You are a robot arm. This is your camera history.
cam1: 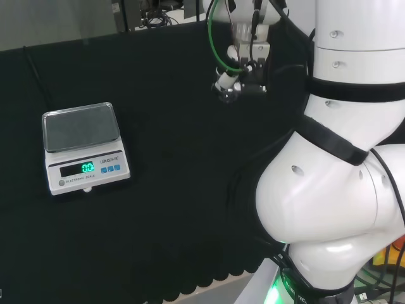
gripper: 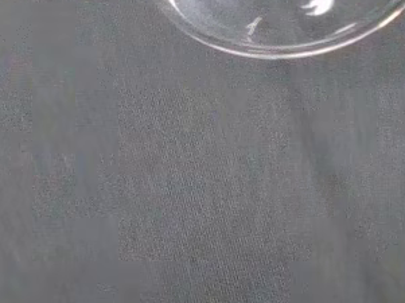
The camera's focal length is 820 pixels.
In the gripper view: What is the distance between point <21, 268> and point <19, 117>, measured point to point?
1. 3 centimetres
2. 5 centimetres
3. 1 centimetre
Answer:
2. 5 centimetres
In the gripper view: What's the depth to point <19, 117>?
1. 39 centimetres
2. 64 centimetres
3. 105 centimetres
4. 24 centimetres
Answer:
4. 24 centimetres
